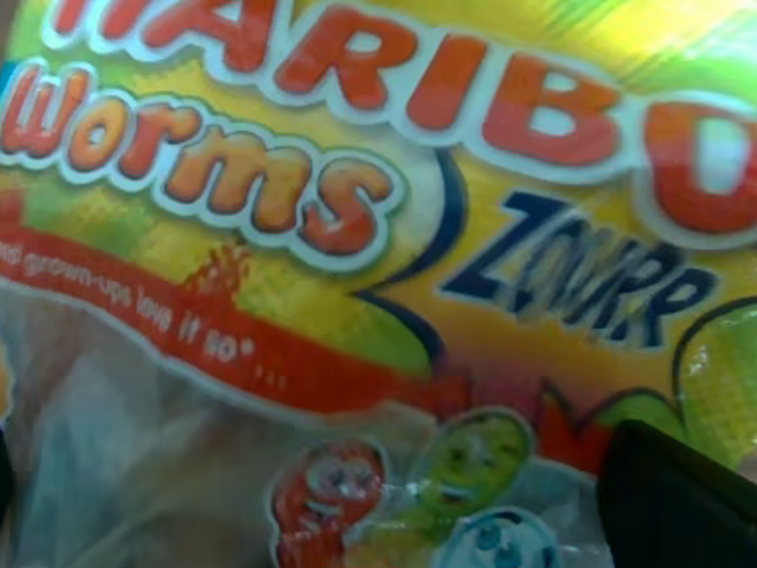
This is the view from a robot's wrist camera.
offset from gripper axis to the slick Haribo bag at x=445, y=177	20 mm to the right, then 41 mm up.
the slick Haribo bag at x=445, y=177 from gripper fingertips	46 mm.
